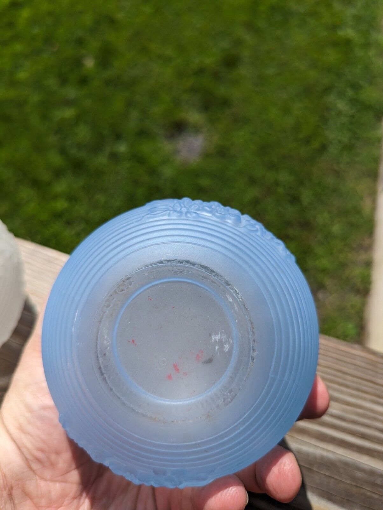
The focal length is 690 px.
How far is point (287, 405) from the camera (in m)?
0.27
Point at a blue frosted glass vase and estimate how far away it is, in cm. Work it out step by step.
Location: (178, 343)
Edge pixels: (138, 482), (219, 204)
Apparent size = sqrt((219 - 138)^2 + (482 - 204)^2) = 290 px
Physical size ≈ 11.5 cm
Depth = focal length * physical size / apparent size = 690 * 11.5 / 290 = 27.4 cm
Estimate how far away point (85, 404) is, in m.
0.27
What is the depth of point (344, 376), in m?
0.33
